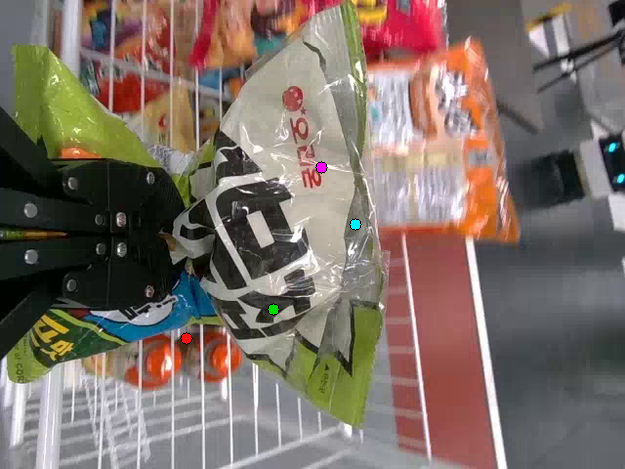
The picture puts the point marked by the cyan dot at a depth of 15.1 cm.
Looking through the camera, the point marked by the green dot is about 14.5 cm away.
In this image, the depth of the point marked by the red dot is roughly 46.7 cm.
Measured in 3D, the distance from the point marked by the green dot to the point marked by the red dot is 36.6 cm.
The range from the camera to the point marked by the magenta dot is 14.8 cm.
